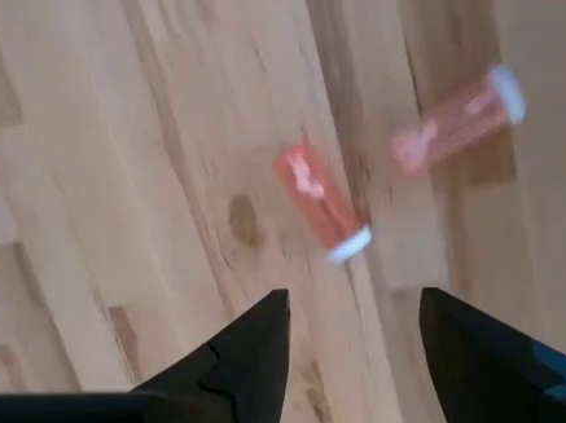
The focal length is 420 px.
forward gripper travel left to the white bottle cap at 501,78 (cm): 12.4
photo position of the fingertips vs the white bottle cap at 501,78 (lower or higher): lower
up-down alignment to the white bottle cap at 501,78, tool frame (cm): up 5.5
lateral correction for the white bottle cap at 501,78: right
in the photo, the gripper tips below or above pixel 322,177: below
